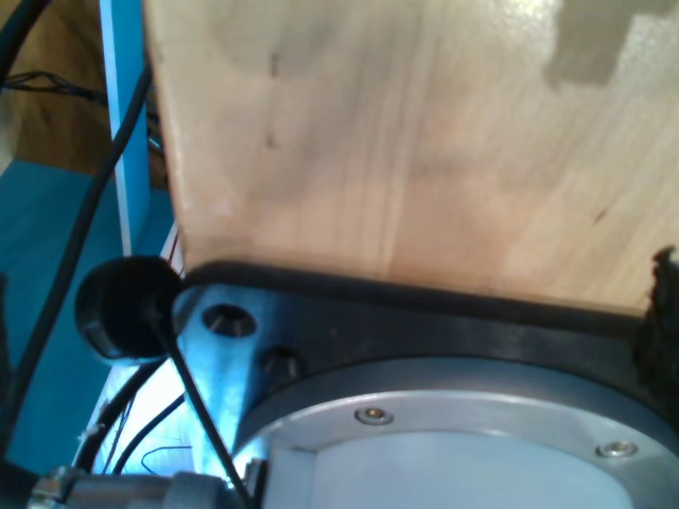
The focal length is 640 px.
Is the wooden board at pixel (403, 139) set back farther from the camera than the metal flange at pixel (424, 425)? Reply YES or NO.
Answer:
NO
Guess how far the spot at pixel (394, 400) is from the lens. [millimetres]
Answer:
137
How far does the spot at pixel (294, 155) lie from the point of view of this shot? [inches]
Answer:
4.2
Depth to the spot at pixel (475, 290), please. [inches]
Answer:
5.0
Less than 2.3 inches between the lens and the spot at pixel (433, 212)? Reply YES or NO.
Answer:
NO
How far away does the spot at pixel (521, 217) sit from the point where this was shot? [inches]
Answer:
4.4
